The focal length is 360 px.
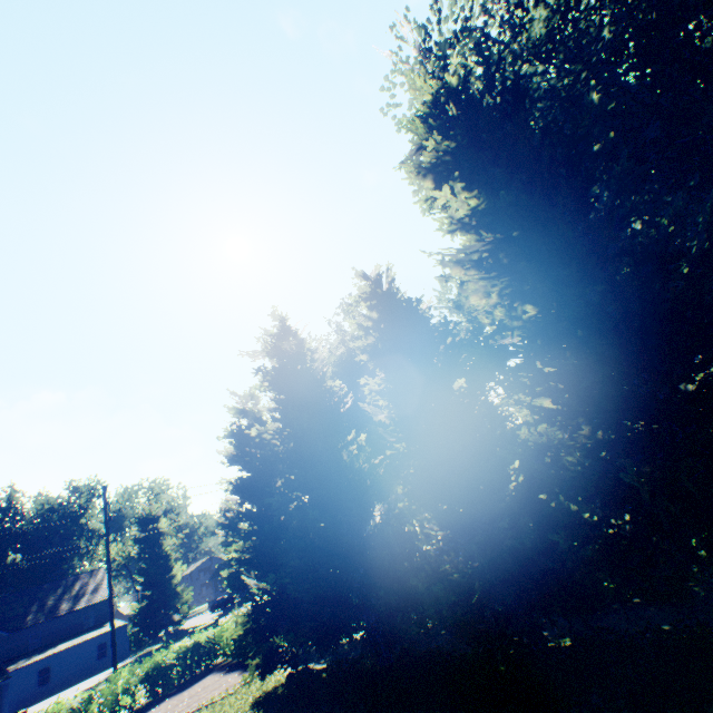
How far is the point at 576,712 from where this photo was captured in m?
6.56

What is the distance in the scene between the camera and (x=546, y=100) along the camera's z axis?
14641 mm

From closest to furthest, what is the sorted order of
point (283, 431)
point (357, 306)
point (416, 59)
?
point (283, 431) → point (416, 59) → point (357, 306)

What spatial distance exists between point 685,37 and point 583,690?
23.4m

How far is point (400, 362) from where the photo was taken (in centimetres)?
1164

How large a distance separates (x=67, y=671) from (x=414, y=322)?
5392 cm

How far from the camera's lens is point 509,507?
9398mm

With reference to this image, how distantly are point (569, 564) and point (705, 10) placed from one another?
20.3 m

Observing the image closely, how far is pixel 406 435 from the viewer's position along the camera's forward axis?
435 inches

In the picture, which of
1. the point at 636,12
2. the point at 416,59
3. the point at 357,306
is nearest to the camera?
the point at 636,12

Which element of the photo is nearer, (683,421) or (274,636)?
(683,421)

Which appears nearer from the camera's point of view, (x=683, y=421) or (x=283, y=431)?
(x=683, y=421)

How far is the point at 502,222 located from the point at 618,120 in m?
12.4

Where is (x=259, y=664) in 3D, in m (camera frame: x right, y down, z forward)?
(-3.42, 10.82, 12.52)

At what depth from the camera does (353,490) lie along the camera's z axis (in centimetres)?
1288

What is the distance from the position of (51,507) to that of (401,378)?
74.9 metres

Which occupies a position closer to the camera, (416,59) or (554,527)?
(554,527)

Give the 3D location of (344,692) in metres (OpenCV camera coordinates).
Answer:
(-0.36, 10.35, 10.98)

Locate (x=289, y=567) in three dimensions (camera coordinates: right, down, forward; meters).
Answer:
(-2.37, 7.43, 12.55)

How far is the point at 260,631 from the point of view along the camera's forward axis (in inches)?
532

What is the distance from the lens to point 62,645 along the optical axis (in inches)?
1545

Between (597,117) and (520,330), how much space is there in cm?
533

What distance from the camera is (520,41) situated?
16.0m
